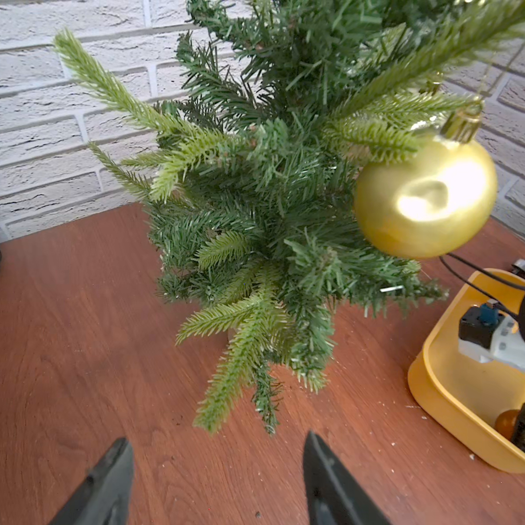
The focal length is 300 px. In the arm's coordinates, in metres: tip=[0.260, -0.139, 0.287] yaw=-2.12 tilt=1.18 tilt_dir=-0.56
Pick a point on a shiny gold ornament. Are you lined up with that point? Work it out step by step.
Shiny gold ornament: at (423, 204)
Going straight down, the gripper lands at: (215, 513)
Offset right in the image ~ 0.083 m
Offset up in the image ~ 0.075 m
Image right, in the arm's axes = (cos(yaw), sin(yaw)) = (cos(-2.12), sin(-2.12)) = (-0.522, -0.853)
Image up, in the arm's axes = (-sin(yaw), cos(yaw)) = (0.853, -0.522)
Move = offset right * image right + offset up * image up = 0.083 * (-0.522, -0.853) + 0.075 * (0.853, -0.522) = (0.021, -0.110) m
Goal = tip + move = (0.260, -0.139) + (0.021, -0.110) = (0.281, -0.249) m
Length of the move = sqrt(0.021**2 + (-0.110)**2) = 0.112 m
Lined up (within 0.02 m)? 0.112 >= 0.02, so no
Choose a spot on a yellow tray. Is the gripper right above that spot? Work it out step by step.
Yellow tray: at (461, 389)
Going straight down, the gripper lands at: (215, 513)
Offset right in the image ~ 0.318 m
Offset up in the image ~ 0.118 m
Image right, in the arm's axes = (cos(yaw), sin(yaw)) = (cos(-2.12), sin(-2.12)) = (-0.522, -0.853)
Image up, in the arm's axes = (-sin(yaw), cos(yaw)) = (0.853, -0.522)
Move = offset right * image right + offset up * image up = 0.318 * (-0.522, -0.853) + 0.118 * (0.853, -0.522) = (-0.065, -0.333) m
Goal = tip + move = (0.260, -0.139) + (-0.065, -0.333) = (0.195, -0.472) m
Length of the move = sqrt((-0.065)**2 + (-0.333)**2) = 0.339 m
Lined up (within 0.02 m)? 0.339 >= 0.02, so no
